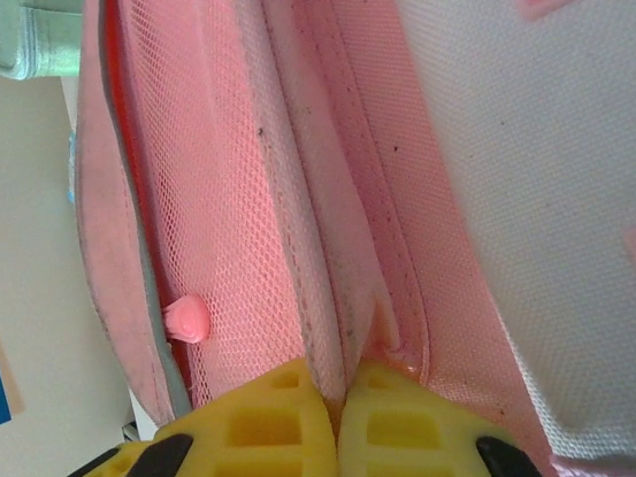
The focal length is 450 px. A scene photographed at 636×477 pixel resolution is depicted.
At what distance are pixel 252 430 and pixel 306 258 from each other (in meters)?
0.03

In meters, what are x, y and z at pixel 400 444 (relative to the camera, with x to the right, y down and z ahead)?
(0.013, 0.032, 0.072)

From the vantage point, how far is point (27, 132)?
23.16 inches

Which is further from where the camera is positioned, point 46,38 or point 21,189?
point 21,189

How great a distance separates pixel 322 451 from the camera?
0.06 metres

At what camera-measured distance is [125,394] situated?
0.69m

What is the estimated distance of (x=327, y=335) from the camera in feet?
0.28

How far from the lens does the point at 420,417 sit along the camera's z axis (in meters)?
0.07

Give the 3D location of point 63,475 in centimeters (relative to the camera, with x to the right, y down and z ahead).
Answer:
(-35.2, 32.8, 63.8)

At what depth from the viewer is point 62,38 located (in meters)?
0.34

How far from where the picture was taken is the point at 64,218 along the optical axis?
622 millimetres

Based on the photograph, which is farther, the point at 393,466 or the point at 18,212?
the point at 18,212

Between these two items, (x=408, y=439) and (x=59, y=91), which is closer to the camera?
(x=408, y=439)

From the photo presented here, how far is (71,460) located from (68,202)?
1.183 feet

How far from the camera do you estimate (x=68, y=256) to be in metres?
0.63

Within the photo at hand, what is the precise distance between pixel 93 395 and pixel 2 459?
11.8 centimetres

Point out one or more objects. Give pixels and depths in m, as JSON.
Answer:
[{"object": "pink fabric", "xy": [342, 391], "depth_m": 0.077}]
